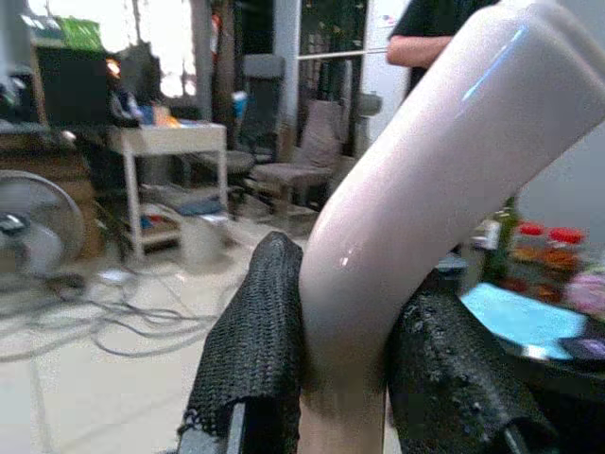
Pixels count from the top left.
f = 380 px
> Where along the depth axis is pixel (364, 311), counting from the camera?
6.8 cm
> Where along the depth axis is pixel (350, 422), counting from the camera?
8.1 cm
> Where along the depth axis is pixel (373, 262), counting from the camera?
6.5 cm
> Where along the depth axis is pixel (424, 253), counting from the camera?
6.6 cm
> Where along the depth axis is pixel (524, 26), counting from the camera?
6.1 cm
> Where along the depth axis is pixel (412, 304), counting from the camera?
6.8 cm
